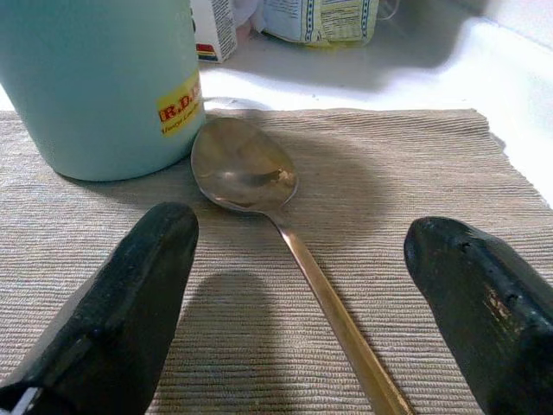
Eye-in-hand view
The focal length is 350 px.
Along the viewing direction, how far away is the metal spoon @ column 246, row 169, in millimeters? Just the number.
134

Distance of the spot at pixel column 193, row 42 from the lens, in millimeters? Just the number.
136

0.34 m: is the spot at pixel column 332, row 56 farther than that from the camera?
Nope.

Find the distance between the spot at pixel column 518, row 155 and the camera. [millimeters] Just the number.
148

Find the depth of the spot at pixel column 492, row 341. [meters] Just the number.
0.065

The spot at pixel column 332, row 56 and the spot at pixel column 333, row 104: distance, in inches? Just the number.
3.2

